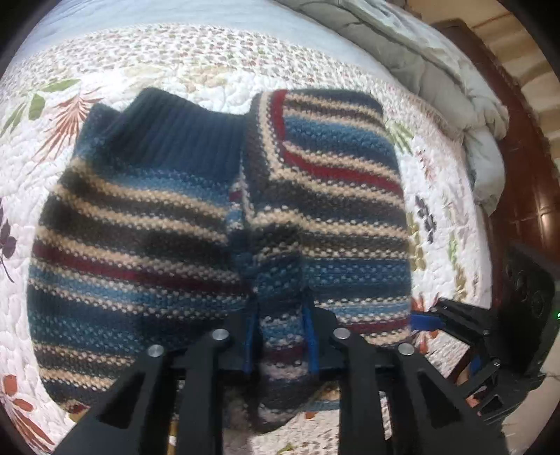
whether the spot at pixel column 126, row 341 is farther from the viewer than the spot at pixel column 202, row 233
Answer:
No.
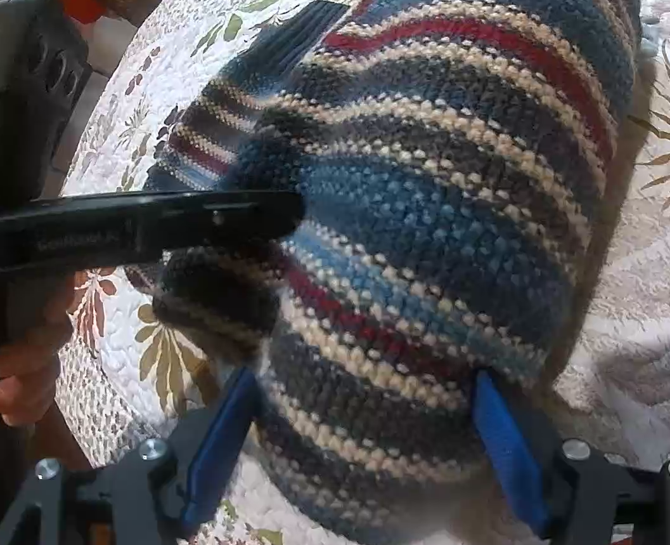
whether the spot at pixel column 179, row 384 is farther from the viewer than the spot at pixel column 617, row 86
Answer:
Yes.
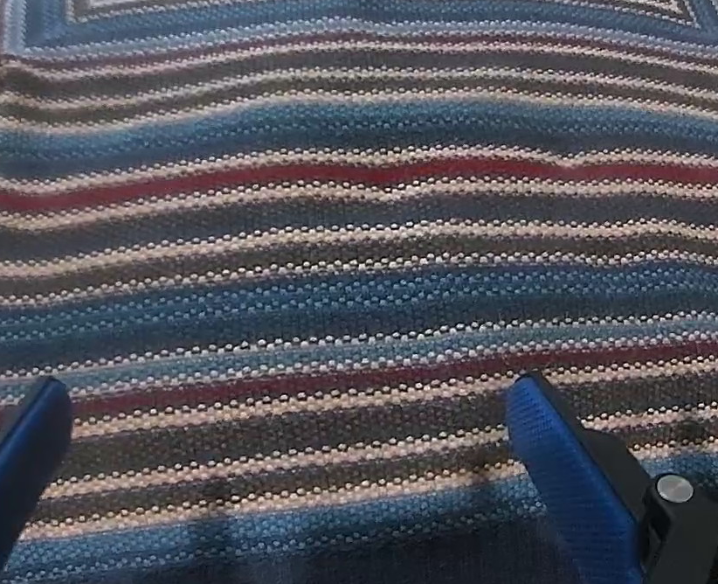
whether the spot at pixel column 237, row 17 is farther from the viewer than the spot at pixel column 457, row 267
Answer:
Yes.
